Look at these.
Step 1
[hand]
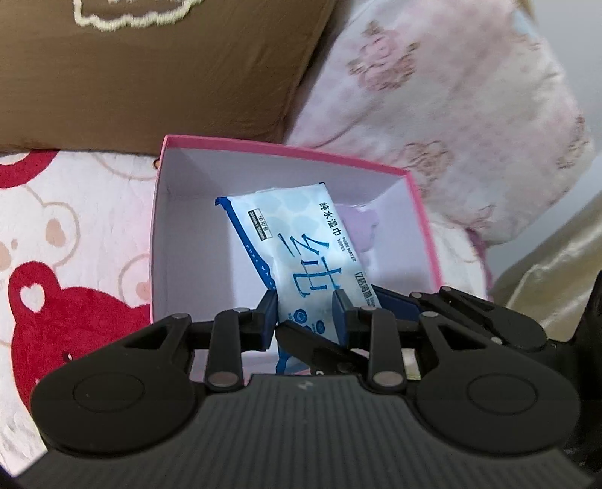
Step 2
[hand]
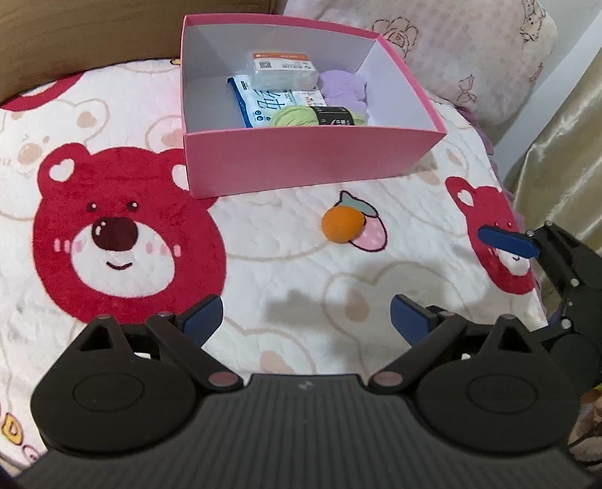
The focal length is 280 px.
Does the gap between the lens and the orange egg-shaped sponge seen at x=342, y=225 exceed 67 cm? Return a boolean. False
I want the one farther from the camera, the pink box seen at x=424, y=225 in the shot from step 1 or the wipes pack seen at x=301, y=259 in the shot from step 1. pink box
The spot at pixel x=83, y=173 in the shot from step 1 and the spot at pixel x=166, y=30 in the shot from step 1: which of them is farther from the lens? spot at pixel x=83, y=173 in the shot from step 1
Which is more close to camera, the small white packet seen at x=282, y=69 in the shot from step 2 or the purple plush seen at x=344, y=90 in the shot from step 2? small white packet
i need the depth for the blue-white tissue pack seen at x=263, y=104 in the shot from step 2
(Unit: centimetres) 32.3
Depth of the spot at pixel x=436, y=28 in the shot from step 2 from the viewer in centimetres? 36.0
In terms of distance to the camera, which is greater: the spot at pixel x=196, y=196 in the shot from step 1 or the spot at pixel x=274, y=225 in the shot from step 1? spot at pixel x=196, y=196 in the shot from step 1
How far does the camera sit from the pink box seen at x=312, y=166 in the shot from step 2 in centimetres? 28.2
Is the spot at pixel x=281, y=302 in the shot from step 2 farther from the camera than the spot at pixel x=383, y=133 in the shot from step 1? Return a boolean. False
